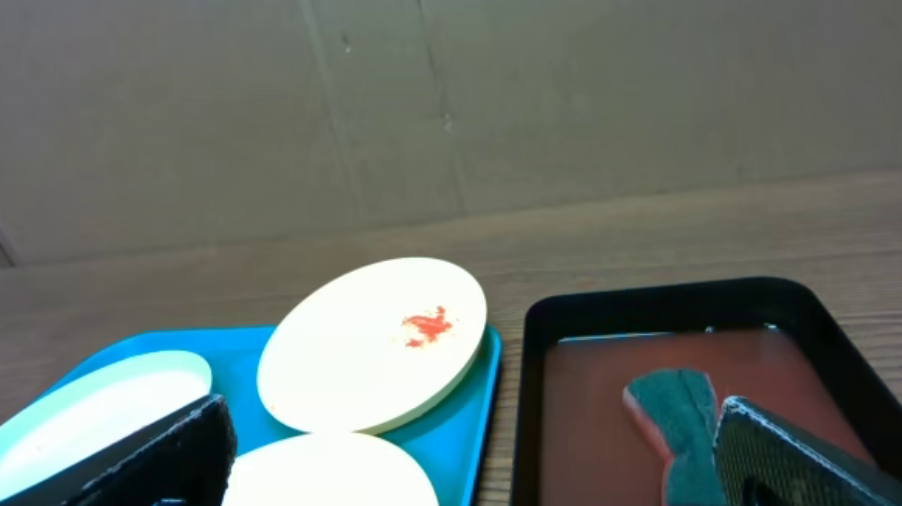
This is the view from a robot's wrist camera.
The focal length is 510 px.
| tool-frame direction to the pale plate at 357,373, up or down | Down |
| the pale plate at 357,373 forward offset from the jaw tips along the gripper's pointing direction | 239 mm |
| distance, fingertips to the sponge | 227 mm |
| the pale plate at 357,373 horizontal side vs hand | Left |
